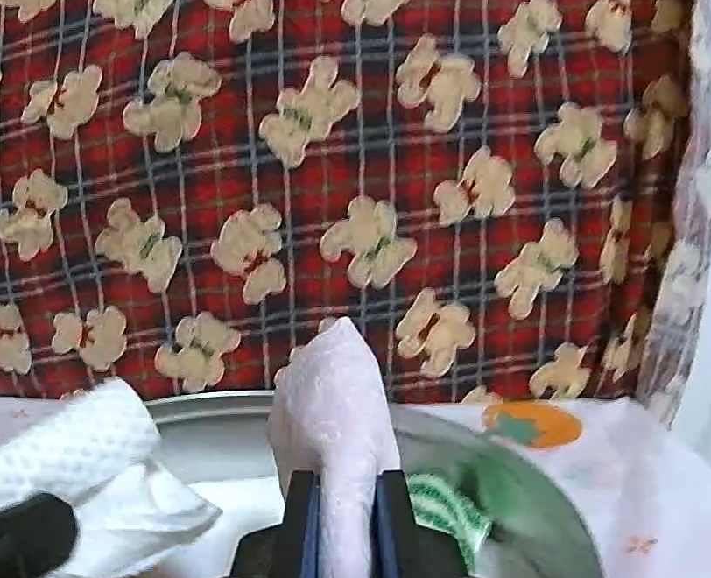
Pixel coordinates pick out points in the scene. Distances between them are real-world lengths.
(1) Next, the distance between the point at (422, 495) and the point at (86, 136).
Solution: Approximately 13.9 inches
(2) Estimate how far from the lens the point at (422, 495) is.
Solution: Approximately 8.9 inches
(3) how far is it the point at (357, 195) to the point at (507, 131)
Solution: Approximately 5.5 inches
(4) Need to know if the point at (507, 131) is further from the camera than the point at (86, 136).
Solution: Yes
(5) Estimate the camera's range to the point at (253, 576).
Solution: Approximately 3.2 inches
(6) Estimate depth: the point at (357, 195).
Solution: Approximately 16.6 inches
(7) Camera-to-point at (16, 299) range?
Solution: Approximately 15.8 inches
